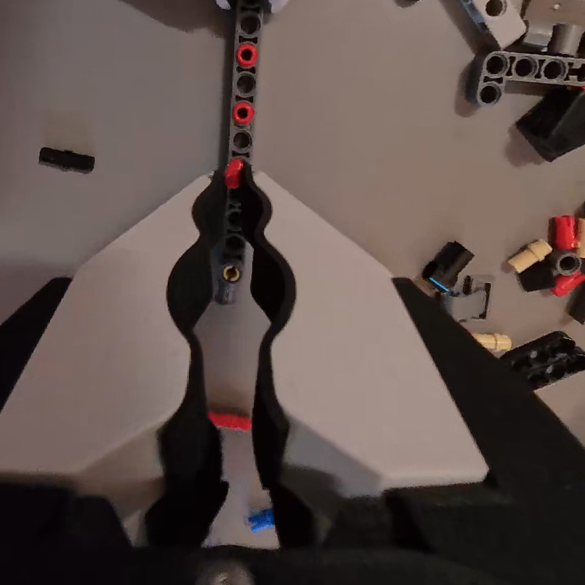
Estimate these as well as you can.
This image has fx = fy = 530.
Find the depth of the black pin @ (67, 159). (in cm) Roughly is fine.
15 cm
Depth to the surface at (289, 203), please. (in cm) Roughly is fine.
11 cm
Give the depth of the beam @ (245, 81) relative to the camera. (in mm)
147 mm
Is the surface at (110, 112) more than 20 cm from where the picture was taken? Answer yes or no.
No
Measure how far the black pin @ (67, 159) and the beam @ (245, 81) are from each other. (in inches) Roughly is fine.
2 in
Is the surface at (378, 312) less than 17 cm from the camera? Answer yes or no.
Yes
